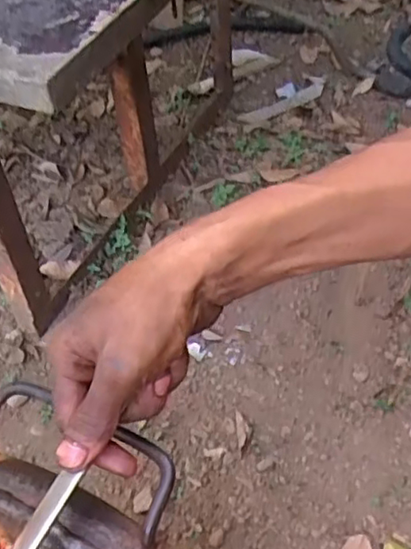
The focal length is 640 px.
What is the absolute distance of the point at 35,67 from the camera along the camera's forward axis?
1.403 ft

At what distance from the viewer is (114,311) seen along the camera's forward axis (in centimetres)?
30.7

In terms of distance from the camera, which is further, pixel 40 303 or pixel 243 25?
pixel 243 25

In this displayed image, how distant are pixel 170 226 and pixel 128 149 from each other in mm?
124

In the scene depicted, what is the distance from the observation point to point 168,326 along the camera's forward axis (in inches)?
12.14

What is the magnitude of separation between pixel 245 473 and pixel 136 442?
1.117ft

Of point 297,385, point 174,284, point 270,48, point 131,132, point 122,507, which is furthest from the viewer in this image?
point 270,48

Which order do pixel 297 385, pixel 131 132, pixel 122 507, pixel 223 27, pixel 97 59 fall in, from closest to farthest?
pixel 97 59 < pixel 122 507 < pixel 297 385 < pixel 131 132 < pixel 223 27

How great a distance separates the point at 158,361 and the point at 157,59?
1.034 meters

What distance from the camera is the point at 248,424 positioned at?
709 millimetres

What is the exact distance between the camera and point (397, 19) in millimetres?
1281

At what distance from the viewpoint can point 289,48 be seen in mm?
1251

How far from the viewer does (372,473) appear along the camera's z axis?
2.186 ft

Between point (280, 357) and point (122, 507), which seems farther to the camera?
point (280, 357)

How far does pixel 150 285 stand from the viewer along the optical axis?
0.312 m

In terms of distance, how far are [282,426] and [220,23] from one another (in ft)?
2.110

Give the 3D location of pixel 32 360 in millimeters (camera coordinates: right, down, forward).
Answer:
(-216, 108, 782)

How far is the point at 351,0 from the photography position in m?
1.322

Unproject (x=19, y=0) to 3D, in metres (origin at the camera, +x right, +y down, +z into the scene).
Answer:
(-0.138, -0.200, 0.484)

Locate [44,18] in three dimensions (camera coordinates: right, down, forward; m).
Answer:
(-0.115, -0.181, 0.468)

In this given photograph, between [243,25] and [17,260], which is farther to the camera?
[243,25]

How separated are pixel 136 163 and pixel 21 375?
13.96 inches

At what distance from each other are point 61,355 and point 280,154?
0.746 meters
